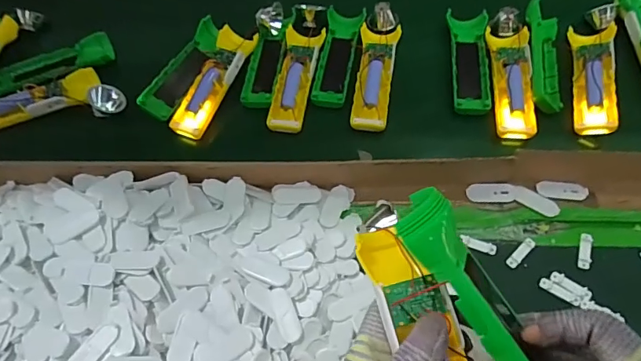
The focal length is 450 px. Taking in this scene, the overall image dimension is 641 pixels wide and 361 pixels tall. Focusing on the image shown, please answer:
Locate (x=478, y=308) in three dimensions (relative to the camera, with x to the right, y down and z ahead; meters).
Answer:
(0.091, 0.073, 0.256)

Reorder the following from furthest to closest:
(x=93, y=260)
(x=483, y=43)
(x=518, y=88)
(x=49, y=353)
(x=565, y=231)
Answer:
(x=483, y=43)
(x=518, y=88)
(x=565, y=231)
(x=93, y=260)
(x=49, y=353)

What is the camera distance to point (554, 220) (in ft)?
1.503

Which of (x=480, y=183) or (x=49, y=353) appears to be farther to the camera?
(x=480, y=183)

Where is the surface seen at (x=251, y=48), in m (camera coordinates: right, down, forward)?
(-0.091, -0.174, 0.587)

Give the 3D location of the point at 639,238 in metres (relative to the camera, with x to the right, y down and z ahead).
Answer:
(0.319, 0.058, 0.447)

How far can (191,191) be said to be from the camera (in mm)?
457

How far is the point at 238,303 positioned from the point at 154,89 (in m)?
0.316

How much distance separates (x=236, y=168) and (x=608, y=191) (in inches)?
15.41

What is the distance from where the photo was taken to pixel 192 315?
38.9 cm

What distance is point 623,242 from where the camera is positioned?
44.7cm

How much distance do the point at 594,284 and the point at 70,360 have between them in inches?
18.59

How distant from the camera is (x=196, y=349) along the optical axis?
374mm

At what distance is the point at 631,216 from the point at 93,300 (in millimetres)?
528

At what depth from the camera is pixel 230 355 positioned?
37.2cm

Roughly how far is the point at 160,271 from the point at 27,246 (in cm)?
13.9

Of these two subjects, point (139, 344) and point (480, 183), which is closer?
point (139, 344)

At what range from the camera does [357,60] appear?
0.582 m

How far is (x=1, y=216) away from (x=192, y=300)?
0.744ft

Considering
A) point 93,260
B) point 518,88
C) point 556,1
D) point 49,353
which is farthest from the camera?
point 556,1

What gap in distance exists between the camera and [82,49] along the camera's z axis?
626 millimetres

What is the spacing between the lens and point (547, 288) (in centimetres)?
42.8
